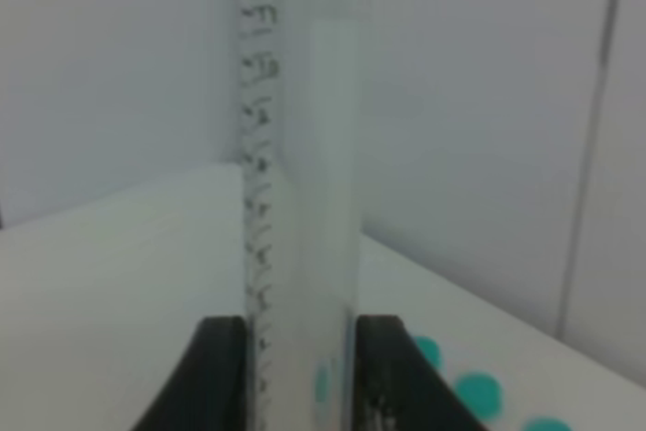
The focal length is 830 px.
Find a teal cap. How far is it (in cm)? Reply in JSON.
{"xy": [480, 393], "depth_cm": 37.5}
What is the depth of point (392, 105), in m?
0.715
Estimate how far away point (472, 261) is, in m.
0.681
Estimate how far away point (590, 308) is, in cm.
59.2
